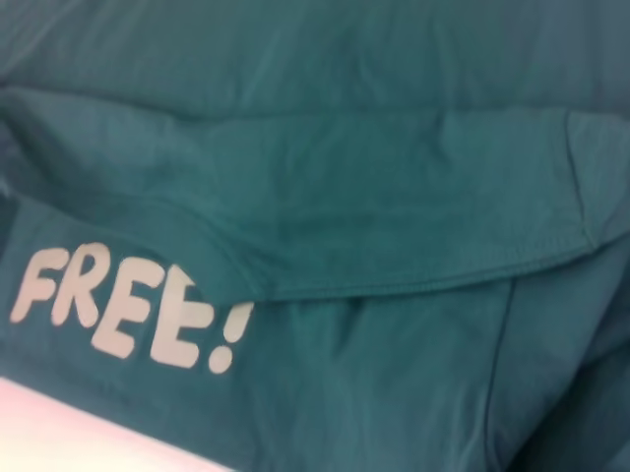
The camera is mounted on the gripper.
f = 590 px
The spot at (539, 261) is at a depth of 242 mm.
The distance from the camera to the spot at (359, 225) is 286 mm.
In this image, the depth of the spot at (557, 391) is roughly 230 mm.
